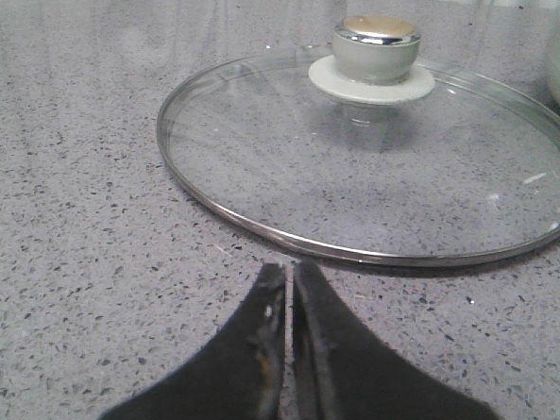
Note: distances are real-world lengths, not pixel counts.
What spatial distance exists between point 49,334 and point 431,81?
0.712ft

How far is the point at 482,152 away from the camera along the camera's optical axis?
27.0cm

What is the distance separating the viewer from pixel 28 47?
1.237 feet

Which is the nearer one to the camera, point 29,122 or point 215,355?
point 215,355

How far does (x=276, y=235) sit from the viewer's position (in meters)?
0.198

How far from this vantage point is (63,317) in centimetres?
16.5

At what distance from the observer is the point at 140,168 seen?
0.242 m

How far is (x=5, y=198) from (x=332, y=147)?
16.7 centimetres

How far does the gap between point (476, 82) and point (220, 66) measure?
20.1 centimetres

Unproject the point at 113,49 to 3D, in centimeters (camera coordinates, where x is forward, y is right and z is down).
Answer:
(38.2, -13.7, -13.2)

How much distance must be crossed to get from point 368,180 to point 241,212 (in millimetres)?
71

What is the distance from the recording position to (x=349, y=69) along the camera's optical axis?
9.66 inches

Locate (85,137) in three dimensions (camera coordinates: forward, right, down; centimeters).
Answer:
(26.5, -11.0, -4.1)

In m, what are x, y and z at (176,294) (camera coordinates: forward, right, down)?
(0.176, -0.038, 0.031)

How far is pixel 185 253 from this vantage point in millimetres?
193

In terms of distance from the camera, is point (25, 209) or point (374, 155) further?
point (374, 155)

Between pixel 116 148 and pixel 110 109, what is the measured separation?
52mm

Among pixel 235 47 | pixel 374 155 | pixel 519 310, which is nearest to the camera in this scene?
pixel 519 310

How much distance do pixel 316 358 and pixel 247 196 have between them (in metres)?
0.156

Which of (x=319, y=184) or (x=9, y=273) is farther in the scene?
(x=319, y=184)

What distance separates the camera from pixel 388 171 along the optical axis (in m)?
0.249

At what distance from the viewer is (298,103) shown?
314 millimetres

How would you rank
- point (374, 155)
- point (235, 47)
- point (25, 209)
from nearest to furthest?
point (25, 209)
point (374, 155)
point (235, 47)
